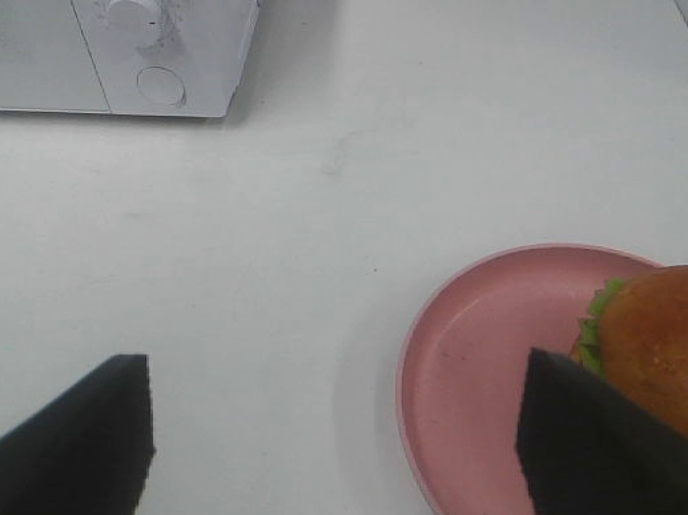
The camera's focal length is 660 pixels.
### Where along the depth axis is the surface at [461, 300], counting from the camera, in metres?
0.414

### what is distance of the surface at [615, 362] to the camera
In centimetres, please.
32.5

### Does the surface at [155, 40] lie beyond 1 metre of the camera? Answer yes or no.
no

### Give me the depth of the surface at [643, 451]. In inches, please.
3.4

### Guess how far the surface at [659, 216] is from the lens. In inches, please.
18.6

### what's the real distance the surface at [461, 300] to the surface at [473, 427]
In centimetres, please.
7.9

